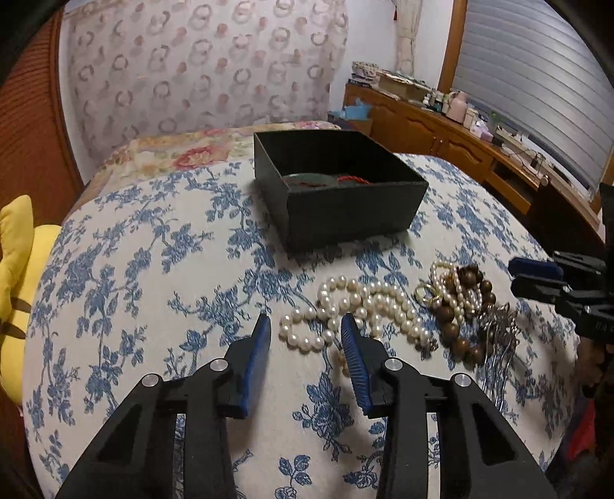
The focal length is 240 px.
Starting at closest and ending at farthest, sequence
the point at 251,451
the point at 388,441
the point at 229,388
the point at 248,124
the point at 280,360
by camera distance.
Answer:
the point at 388,441, the point at 229,388, the point at 251,451, the point at 280,360, the point at 248,124

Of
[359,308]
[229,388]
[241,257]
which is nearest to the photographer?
[229,388]

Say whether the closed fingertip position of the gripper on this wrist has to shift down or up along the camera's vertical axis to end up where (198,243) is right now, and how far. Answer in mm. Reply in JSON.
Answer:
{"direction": "up", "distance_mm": 50}

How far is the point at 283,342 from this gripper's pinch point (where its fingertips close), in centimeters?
2.1

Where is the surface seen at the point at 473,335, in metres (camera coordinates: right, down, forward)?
(0.133, 0.059, 0.147)

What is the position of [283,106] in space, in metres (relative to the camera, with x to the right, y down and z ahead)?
(-0.203, -1.344, 1.728)

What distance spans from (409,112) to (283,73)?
41.94 inches

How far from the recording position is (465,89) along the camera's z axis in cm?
114.8

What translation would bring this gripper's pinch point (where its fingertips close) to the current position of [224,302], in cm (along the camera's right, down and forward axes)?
(-5.5, -0.7, 1.9)

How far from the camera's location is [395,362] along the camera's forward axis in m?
0.08

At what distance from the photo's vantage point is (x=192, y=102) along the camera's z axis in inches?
54.59

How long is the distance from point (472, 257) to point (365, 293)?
15.2cm

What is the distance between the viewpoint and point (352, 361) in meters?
0.09

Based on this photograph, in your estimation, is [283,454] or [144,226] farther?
[144,226]

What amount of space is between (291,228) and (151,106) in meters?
1.98

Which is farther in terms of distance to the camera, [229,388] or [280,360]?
[280,360]

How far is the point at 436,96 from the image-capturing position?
4.274ft

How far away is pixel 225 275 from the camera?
165 mm

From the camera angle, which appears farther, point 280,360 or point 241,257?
point 241,257

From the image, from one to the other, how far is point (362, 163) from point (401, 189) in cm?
10.8

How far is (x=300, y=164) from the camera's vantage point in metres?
0.26

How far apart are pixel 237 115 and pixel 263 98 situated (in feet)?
0.85

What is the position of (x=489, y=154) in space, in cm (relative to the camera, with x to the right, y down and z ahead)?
(100.2, -58.9, 90.7)

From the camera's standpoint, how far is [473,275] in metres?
0.16

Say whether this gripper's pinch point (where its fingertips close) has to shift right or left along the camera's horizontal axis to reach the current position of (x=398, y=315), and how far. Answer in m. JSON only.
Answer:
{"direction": "right", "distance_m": 0.064}

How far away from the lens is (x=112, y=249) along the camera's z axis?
0.17 m

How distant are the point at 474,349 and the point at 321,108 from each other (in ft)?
7.38
